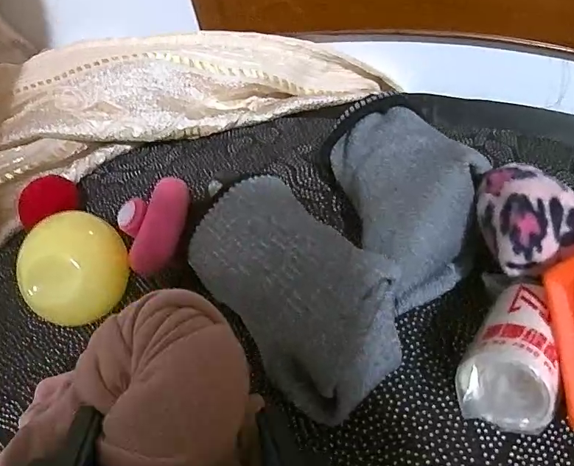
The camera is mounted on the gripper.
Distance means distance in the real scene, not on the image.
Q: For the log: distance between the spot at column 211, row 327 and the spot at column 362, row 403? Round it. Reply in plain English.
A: My estimate is 8 centimetres.
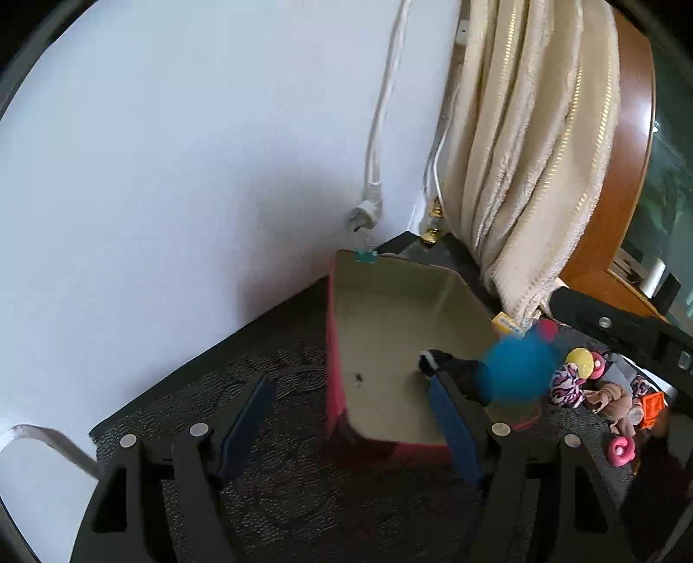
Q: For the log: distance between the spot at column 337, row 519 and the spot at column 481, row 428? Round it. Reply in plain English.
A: My estimate is 13 centimetres.
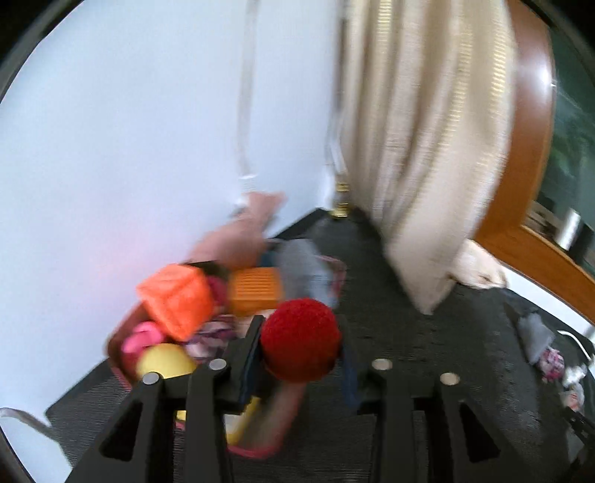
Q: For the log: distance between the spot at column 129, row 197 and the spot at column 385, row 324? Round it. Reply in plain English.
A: My estimate is 34 centimetres.
